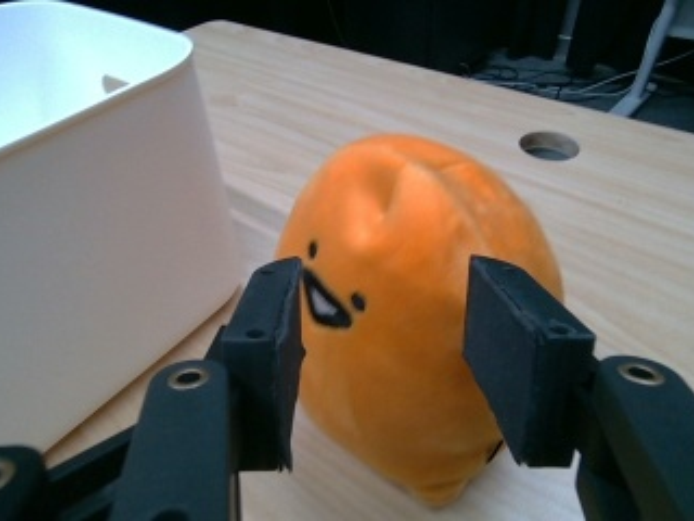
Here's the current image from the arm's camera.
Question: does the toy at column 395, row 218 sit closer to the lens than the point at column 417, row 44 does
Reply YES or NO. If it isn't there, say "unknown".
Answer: YES

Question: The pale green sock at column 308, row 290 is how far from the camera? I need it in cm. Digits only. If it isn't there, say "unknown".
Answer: unknown

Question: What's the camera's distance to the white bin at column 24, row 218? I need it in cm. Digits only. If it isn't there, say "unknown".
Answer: 16.7

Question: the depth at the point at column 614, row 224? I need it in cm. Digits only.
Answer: 33.3

